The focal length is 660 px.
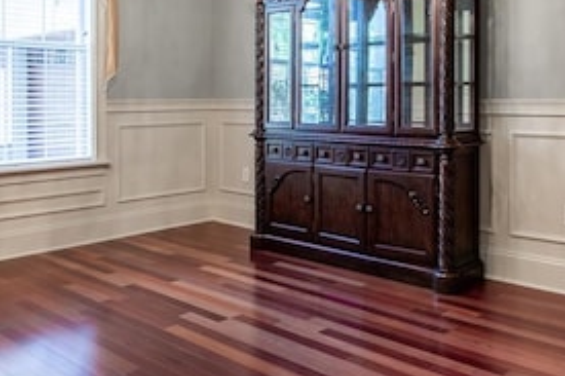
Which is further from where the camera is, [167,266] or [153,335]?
[167,266]

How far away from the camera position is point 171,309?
3599 millimetres

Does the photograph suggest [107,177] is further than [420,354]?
Yes

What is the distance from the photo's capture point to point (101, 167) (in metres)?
5.23

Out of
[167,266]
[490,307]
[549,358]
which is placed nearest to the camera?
[549,358]

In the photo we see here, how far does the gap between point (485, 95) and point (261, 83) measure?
1.60 meters

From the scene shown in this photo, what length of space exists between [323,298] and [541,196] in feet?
4.66

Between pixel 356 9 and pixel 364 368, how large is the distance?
2.28 m

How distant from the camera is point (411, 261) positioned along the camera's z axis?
156 inches

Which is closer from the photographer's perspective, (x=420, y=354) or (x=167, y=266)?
(x=420, y=354)

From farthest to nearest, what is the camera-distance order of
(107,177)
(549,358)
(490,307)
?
(107,177), (490,307), (549,358)

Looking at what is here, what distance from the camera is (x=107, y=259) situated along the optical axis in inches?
184

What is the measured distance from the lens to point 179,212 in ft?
19.0

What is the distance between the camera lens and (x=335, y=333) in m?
3.18

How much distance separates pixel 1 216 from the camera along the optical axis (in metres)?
4.78

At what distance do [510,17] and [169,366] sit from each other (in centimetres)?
272

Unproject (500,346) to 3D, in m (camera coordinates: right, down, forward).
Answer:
(0.99, 0.70, 2.99)

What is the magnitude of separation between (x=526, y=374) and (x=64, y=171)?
363 cm

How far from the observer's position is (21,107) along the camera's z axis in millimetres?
4839

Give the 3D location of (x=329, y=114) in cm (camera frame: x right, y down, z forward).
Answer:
(32, -50, 430)

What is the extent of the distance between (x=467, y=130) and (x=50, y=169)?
3.01 metres

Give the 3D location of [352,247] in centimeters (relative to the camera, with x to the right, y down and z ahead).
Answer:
(46, 37, 428)

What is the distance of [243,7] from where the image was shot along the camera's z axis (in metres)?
5.50
